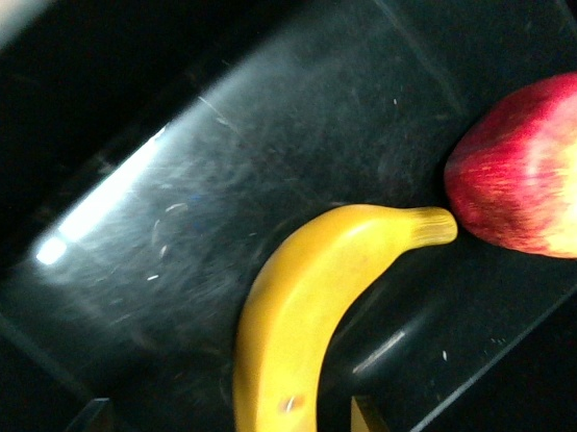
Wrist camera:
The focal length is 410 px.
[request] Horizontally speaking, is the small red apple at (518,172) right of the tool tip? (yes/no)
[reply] yes
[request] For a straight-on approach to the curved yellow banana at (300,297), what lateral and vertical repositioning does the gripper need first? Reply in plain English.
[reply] That's 2.7 cm right and 4.4 cm up.
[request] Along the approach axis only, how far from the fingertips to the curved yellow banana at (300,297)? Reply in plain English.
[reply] Roughly 0.6 cm ahead of the tips.
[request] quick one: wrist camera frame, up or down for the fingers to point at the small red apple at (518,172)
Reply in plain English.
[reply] Up in the wrist-cam view.
